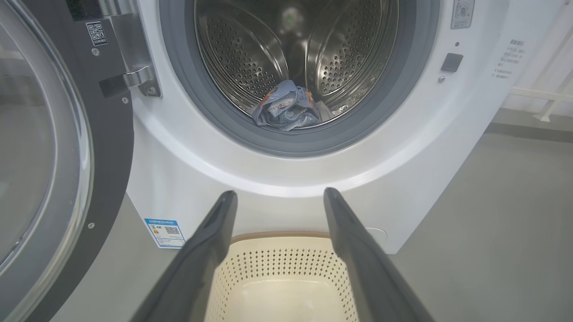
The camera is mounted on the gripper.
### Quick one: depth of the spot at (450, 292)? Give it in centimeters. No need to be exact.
46

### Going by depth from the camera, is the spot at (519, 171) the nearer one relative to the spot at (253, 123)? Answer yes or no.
no

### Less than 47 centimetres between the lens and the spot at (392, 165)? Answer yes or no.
yes

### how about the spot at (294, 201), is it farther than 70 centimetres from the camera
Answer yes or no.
no

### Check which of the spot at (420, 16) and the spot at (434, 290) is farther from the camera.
spot at (434, 290)

